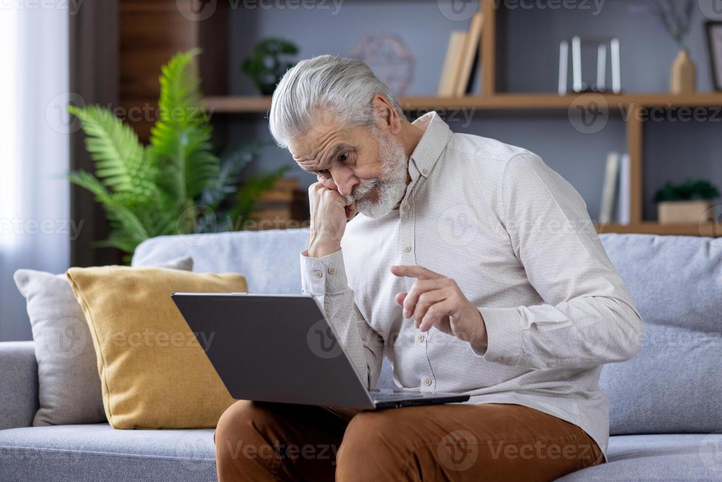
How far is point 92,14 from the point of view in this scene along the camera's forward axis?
3.22m

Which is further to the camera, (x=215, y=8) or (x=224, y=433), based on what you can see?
(x=215, y=8)

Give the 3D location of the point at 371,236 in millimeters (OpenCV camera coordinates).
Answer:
(20, -9, 1555)

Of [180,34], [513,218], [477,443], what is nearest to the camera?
[477,443]

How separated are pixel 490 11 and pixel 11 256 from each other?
2008 millimetres

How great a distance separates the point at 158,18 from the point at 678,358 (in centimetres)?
254

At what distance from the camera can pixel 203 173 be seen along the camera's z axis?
3.12 m

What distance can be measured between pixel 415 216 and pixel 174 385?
0.70 m

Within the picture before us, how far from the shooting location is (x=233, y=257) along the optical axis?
2.14 m

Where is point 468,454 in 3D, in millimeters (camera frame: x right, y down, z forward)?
(151, 299, 1122)

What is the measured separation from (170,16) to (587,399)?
2.63 meters

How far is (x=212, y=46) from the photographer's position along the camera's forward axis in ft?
11.3

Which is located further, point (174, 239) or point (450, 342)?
point (174, 239)

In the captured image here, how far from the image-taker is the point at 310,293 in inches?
56.0

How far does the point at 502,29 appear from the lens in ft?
11.2

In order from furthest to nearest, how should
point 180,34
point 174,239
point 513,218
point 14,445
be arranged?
point 180,34 > point 174,239 > point 14,445 > point 513,218

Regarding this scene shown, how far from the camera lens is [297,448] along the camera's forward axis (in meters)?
1.33

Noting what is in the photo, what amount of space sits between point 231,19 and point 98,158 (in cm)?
98

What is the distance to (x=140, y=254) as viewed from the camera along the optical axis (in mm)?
2262

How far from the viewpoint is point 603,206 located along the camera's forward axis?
10.6 ft

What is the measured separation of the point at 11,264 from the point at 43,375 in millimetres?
1148

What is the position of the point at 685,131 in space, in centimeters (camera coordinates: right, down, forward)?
(136, -46, 334)

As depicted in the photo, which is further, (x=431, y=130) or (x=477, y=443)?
(x=431, y=130)
